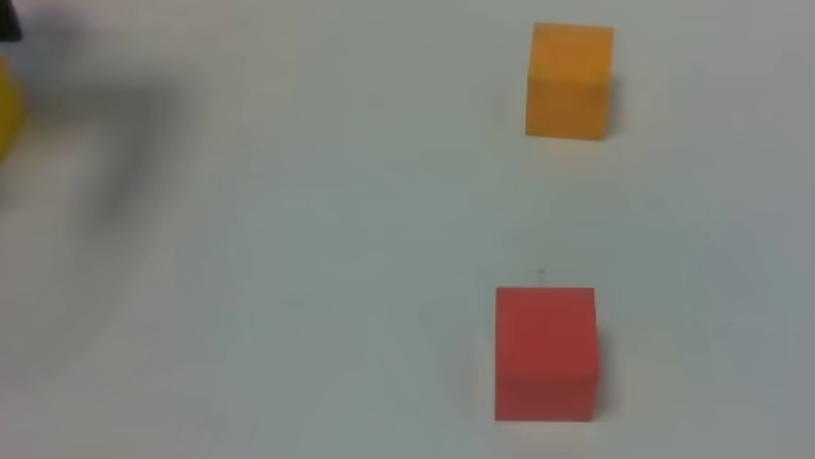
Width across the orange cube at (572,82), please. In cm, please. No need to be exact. approximately 4 cm
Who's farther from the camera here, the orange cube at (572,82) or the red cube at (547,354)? the orange cube
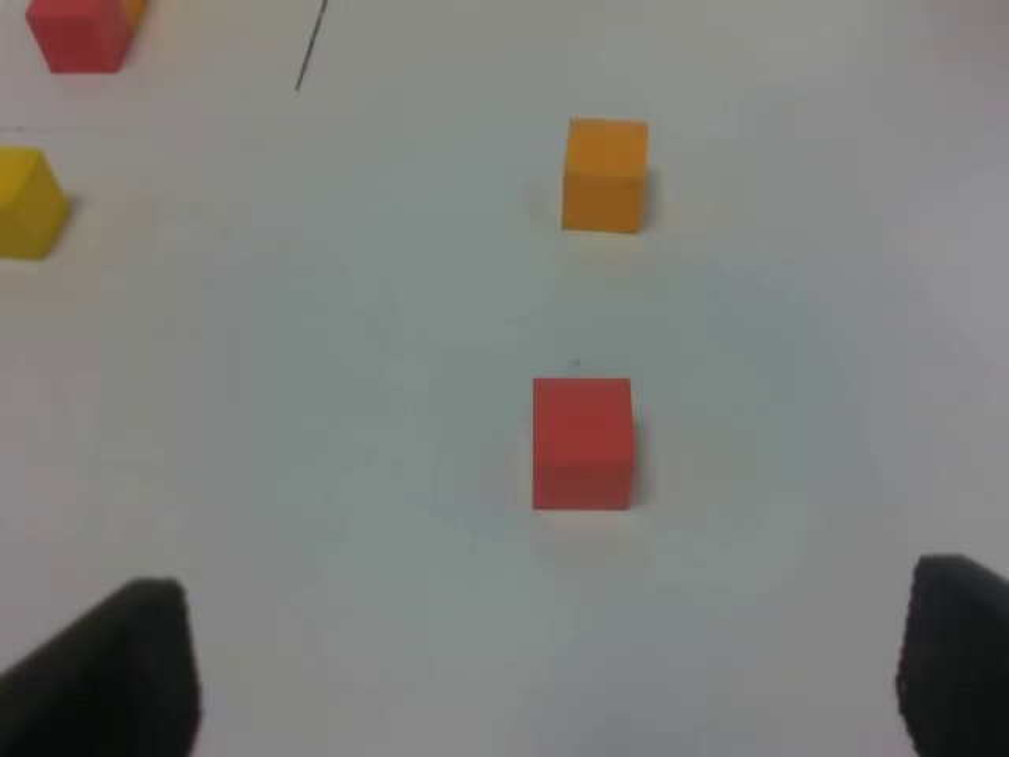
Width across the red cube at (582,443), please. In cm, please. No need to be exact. approximately 4 cm
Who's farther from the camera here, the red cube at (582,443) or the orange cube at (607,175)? the orange cube
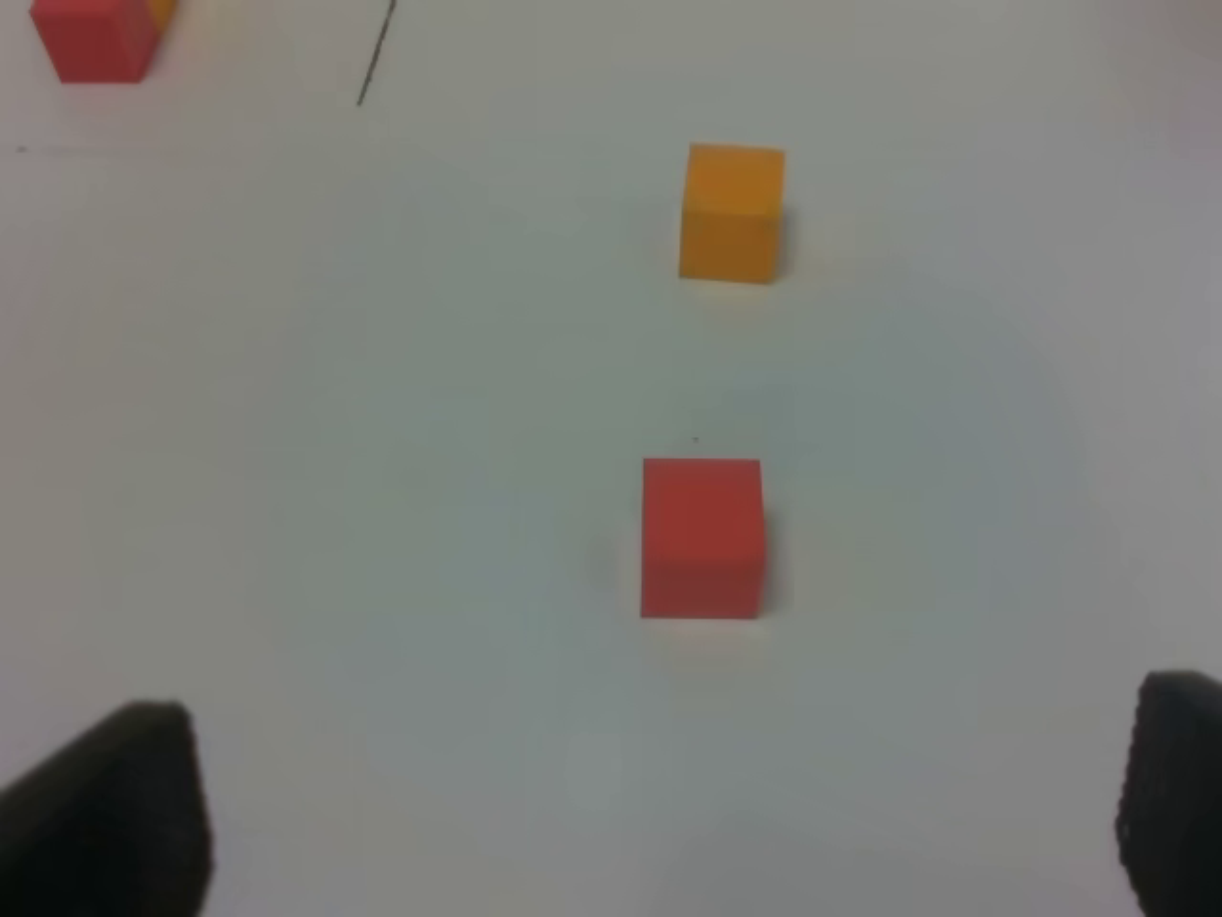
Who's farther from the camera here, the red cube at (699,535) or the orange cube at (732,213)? the orange cube
